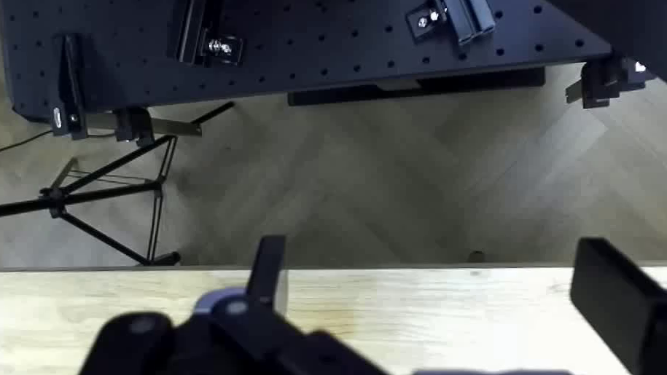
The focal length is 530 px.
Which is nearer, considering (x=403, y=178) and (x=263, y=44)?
(x=263, y=44)

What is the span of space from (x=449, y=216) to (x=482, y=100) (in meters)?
0.285

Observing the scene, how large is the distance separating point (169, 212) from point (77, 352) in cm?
74.4

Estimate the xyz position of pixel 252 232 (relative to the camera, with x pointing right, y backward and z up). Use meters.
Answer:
(-0.216, -1.421, -0.121)

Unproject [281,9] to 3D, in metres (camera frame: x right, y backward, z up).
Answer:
(-0.053, -0.550, 0.182)

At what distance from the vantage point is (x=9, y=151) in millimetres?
1599

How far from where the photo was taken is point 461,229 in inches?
50.75

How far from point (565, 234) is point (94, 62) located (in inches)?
41.31

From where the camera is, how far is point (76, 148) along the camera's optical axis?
1.534 metres

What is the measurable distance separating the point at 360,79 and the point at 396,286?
0.830ft

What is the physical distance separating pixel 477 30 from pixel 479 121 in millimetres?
798

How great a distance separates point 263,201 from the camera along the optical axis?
140.6 cm

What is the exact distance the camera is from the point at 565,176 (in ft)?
4.012

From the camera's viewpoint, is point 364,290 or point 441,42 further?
point 364,290

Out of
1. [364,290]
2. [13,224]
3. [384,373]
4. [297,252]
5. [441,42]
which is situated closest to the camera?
[384,373]

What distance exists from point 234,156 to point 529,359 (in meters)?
0.987

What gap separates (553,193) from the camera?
1232 mm

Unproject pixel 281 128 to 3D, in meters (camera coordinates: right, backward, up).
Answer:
(-0.136, -1.381, 0.152)

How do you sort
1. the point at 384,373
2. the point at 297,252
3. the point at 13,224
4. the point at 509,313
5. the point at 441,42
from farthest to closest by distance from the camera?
the point at 13,224 → the point at 297,252 → the point at 509,313 → the point at 441,42 → the point at 384,373

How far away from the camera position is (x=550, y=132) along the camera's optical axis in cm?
122.3

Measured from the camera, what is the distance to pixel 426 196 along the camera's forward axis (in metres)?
1.303

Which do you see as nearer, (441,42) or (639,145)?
(441,42)

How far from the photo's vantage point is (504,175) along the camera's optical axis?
1.254 m
